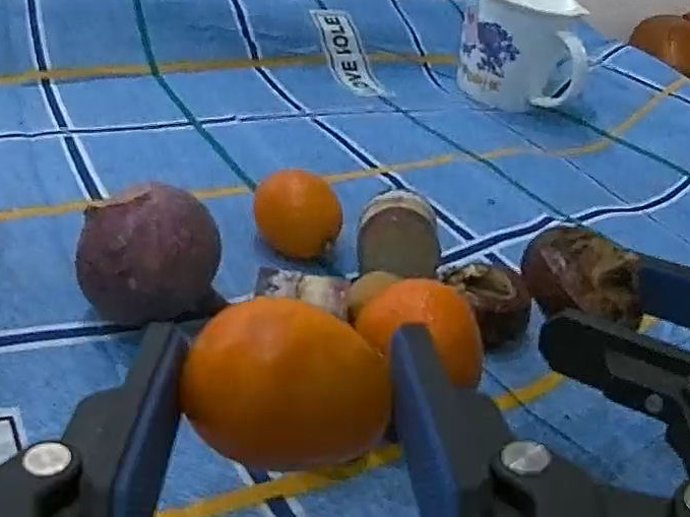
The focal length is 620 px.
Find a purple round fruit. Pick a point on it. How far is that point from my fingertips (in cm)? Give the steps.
Where the fingertips would meet: at (284, 345), depth ~ 13.1 cm
Purple round fruit: at (148, 253), depth ~ 18.6 cm
Forward = object depth - fingertip depth = 18.6 - 13.1 = 5.5 cm
Right of the fingertips ~ -4.2 cm
Down from the fingertips ~ -1.3 cm
Distance = sqrt(forward**2 + right**2 + down**2) = sqrt(5.5**2 + (-4.2)**2 + (-1.3)**2) = 7.0 cm
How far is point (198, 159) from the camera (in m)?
0.325
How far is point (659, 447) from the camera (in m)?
0.177
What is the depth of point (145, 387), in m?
0.094
